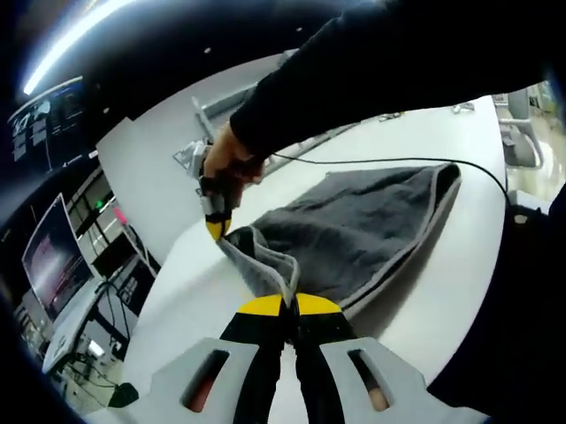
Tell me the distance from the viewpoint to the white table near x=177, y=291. 340 millimetres
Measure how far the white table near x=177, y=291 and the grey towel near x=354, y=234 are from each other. 380 millimetres
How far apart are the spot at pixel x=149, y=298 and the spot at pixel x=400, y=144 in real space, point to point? 847 millimetres
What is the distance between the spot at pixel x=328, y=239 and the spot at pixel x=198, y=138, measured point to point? 2859 millimetres
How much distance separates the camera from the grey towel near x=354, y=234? 217 millimetres
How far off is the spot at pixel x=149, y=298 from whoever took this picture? 383 millimetres
